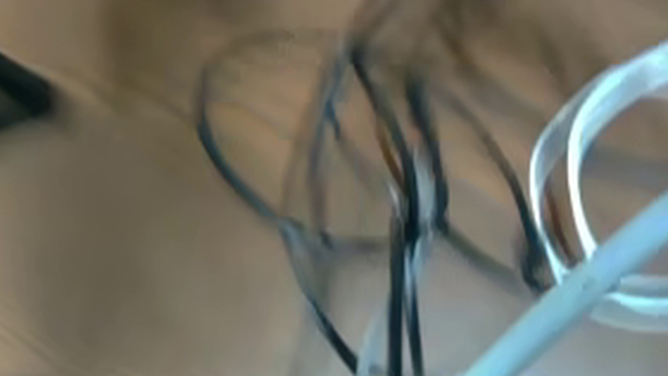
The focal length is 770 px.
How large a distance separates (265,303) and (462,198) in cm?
13.4

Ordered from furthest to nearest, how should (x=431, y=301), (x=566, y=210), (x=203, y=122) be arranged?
1. (x=203, y=122)
2. (x=431, y=301)
3. (x=566, y=210)

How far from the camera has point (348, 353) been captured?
429mm

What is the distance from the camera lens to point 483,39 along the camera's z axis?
414 mm

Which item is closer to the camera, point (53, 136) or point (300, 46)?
point (300, 46)

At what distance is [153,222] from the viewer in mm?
502

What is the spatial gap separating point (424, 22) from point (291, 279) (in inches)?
6.51

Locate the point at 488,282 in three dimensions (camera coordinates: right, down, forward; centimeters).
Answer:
(8.0, 4.8, 39.7)

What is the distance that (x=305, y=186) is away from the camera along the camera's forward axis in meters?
0.454

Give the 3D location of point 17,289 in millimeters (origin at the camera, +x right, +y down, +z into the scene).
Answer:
(-224, 72, 551)

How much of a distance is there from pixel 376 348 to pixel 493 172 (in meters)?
0.113

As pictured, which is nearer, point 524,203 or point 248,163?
point 524,203

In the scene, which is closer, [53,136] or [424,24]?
[424,24]

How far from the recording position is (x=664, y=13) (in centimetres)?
37.3

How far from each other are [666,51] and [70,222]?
392 millimetres

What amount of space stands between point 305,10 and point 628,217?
8.81 inches

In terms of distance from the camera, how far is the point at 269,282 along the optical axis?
45.6 cm

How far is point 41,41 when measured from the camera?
0.571 meters

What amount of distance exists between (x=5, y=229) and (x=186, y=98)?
7.06 inches

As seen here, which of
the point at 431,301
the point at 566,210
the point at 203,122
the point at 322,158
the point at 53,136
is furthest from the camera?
the point at 53,136

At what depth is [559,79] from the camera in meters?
0.392

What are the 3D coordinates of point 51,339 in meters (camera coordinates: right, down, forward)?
(-0.193, 0.103, 0.531)

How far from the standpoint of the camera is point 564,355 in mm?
376
